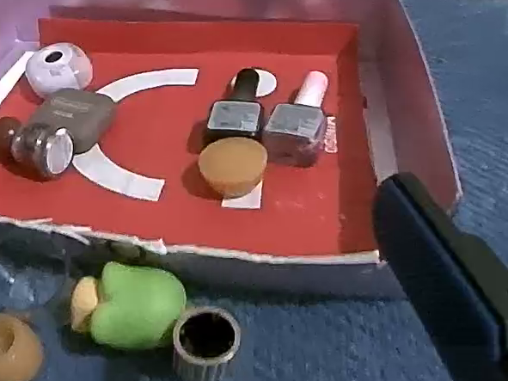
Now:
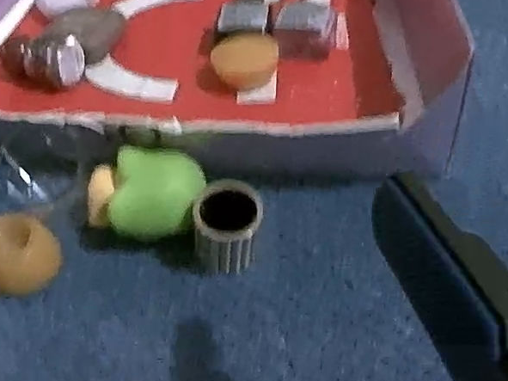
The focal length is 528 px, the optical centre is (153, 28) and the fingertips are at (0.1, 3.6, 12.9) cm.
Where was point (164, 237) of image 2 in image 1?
[144, 349]
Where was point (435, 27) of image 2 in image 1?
[423, 146]
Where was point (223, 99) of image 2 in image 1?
[208, 202]
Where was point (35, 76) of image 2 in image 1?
[23, 163]
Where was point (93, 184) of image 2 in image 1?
[77, 294]
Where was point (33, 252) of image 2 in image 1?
[17, 355]
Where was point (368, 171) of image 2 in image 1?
[346, 293]
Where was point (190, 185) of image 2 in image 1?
[172, 304]
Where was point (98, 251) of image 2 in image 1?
[79, 355]
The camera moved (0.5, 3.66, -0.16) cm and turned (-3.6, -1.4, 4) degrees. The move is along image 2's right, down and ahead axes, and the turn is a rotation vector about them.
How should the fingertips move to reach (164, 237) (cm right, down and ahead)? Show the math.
Match in image 1: (144, 349)
Lens distortion: too large to triangulate
Estimated depth ≈ 20.8 cm
Right of the camera ≈ 0.5 cm
Down from the camera ≈ 8.7 cm
From the fingertips = (right, down, depth) − fingertips = (0.5, 8.7, 20.8) − (0.1, 3.6, 12.9) = (0.4, 5.1, 7.9) cm
Between the fingers? no
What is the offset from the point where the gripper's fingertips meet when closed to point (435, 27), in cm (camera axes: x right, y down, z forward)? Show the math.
Match in image 1: (423, 146)
Lens distortion: too large to triangulate
Estimated depth ≈ 22.9 cm
Right of the camera ≈ 13.6 cm
Down from the camera ≈ -0.1 cm
From the fingertips = (right, down, depth) − fingertips = (13.6, -0.1, 22.9) − (0.1, 3.6, 12.9) = (13.5, -3.7, 10.0) cm
Between the fingers? no
